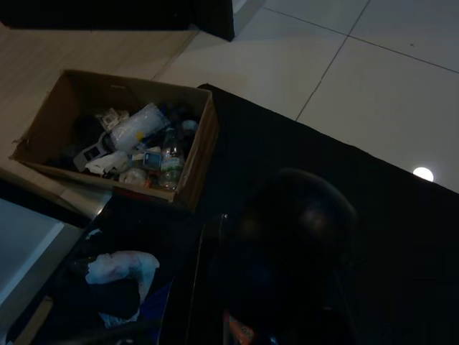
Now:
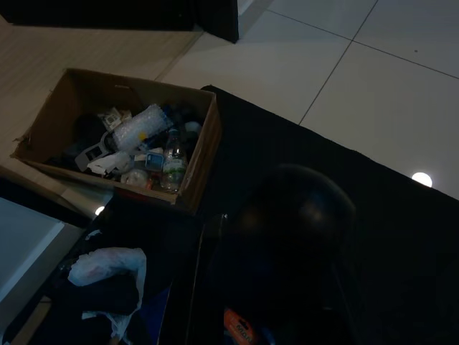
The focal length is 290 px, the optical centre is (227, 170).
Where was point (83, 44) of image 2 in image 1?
[80, 45]
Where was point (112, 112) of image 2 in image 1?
[110, 112]
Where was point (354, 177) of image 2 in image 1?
[351, 172]
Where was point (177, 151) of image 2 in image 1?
[174, 149]
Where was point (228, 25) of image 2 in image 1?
[223, 23]
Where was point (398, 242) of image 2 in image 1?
[396, 236]
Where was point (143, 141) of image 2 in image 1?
[141, 141]
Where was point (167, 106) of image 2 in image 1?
[164, 105]
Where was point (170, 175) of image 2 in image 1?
[167, 174]
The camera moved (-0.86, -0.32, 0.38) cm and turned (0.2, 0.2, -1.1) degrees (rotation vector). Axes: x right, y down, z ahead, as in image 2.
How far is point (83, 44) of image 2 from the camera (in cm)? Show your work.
Match in image 1: (80, 45)
Lens distortion: small
Corrected for the turn = (80, 45) rotated by (-0.2, -0.2, 1.1) degrees = (81, 43)
Parallax in x = 81 - 83 = -2 px, too small to triangulate
Estimated depth ≈ 96.9 cm
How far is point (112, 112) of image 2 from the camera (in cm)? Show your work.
Match in image 1: (110, 112)
Lens distortion: small
Corrected for the turn = (110, 112) rotated by (-0.2, -0.2, 1.1) degrees = (110, 111)
Parallax in x = 110 - 112 = -2 px, too small to triangulate
Estimated depth ≈ 78.5 cm
